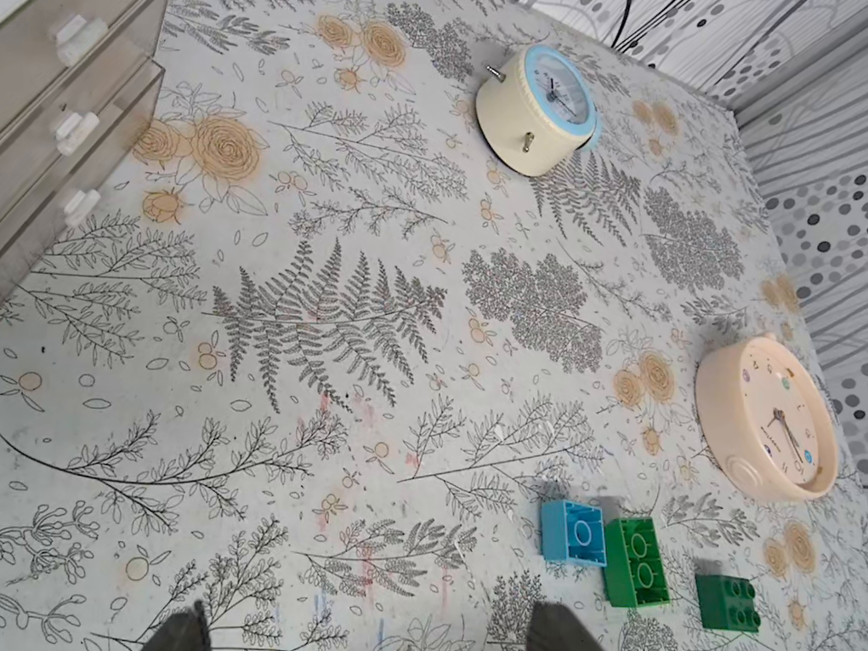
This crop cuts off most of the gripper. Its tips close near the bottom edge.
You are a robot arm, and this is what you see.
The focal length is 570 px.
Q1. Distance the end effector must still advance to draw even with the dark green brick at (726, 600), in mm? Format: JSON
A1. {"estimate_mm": 199}

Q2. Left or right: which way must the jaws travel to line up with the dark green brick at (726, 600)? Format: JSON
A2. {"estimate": "right"}

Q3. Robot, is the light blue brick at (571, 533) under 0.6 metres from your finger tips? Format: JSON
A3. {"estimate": true}

